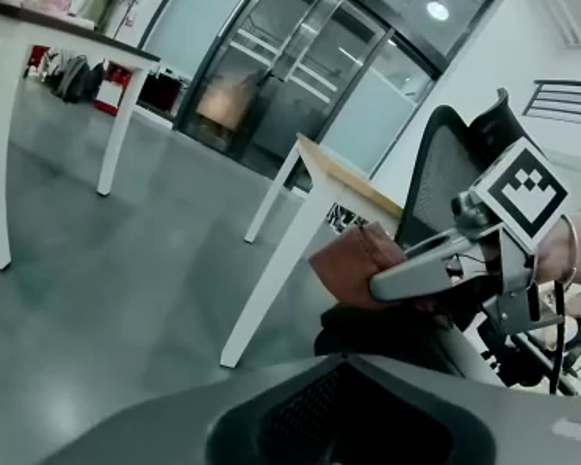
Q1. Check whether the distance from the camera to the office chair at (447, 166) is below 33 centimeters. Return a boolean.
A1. false

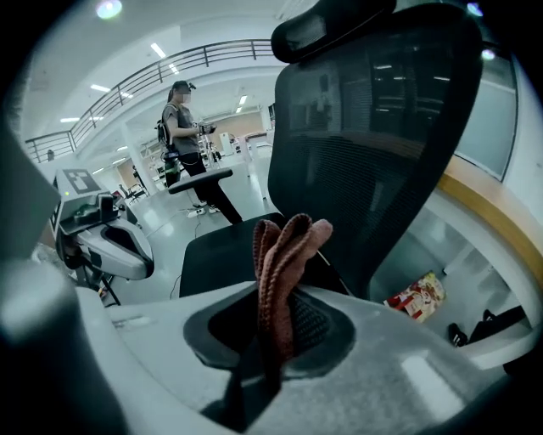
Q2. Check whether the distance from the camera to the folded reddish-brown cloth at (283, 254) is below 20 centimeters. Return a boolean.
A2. true

